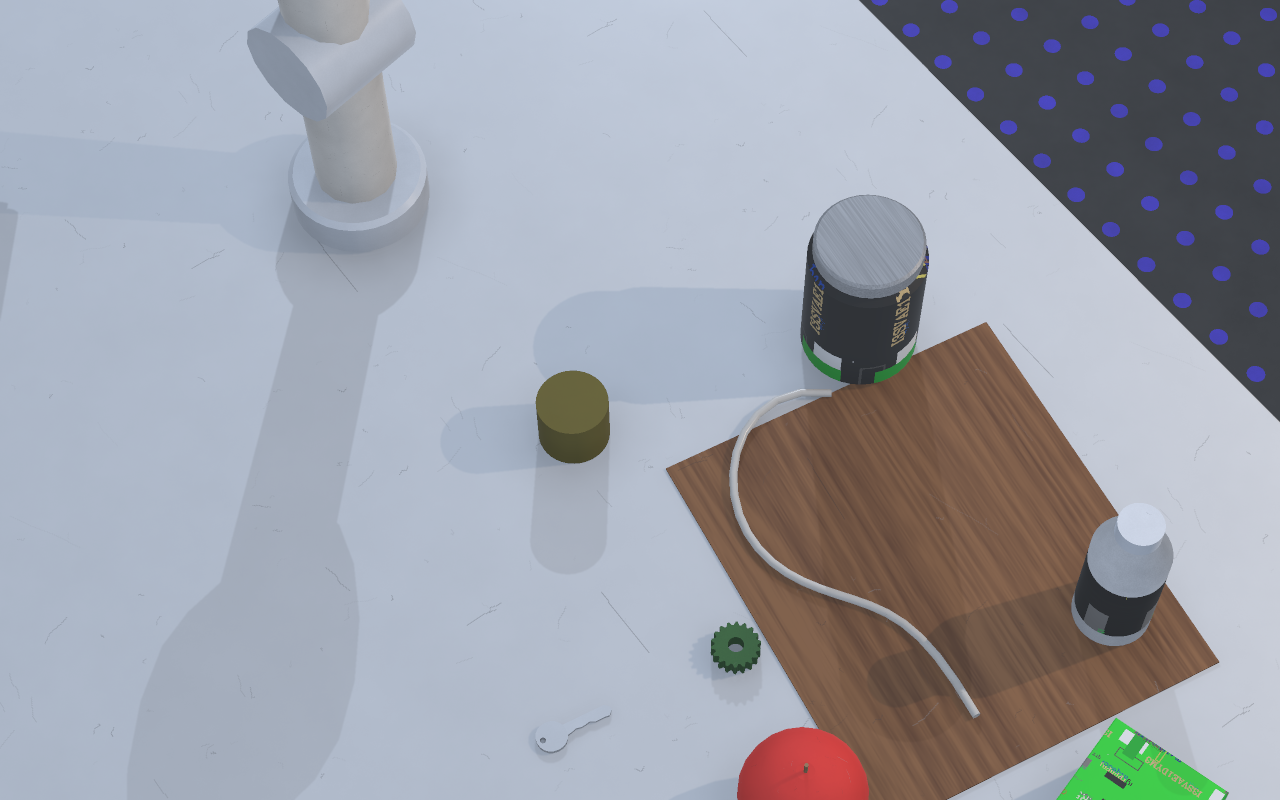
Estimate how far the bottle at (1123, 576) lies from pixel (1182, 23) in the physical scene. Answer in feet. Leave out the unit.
5.0
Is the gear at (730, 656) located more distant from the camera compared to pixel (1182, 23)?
no
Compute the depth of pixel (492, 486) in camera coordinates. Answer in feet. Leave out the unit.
5.6
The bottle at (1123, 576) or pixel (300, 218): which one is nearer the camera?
bottle at (1123, 576)
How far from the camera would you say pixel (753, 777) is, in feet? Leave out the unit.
5.0
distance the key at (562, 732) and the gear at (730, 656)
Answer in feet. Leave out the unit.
0.4
